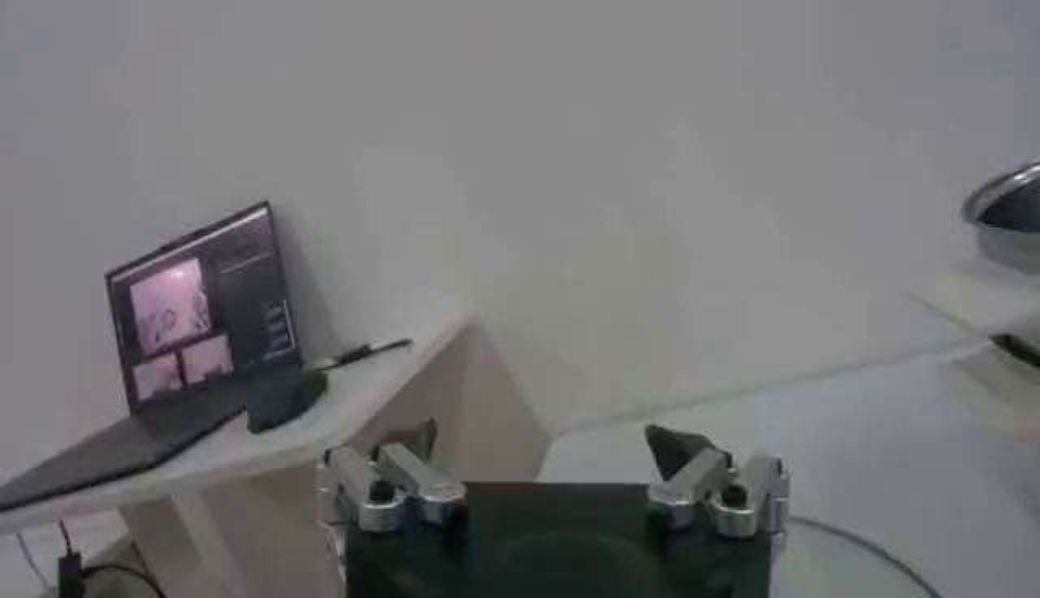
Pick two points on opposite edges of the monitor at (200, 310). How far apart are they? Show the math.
Actual size ≈ 23.8 cm
Opposite edges: (181, 239), (220, 380)
Size in pixels = √((220 - 181)² + (380 - 239)²) = 146 px
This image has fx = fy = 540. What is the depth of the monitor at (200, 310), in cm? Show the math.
Depth = focal length × actual size / size in pixels = 540 × 23.8 / 146 = 88.0 cm
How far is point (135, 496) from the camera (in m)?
0.504
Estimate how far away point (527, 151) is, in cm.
68.2
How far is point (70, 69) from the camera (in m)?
0.858
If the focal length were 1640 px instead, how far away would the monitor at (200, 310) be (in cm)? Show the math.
Depth = focal length × actual size / size in pixels = 1640 × 23.8 / 146 = 267.3 cm
